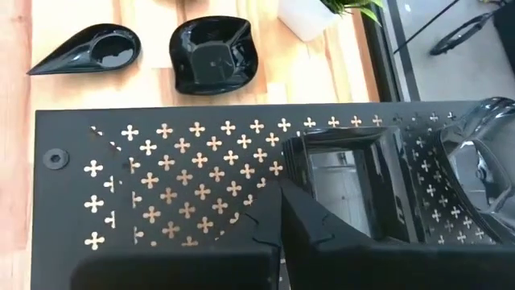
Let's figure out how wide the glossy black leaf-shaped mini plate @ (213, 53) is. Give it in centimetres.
8.7 centimetres
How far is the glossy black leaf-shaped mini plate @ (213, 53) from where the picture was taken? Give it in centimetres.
26.7 centimetres
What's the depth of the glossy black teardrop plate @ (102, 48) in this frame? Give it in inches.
9.9 inches
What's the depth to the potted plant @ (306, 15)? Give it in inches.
11.3 inches
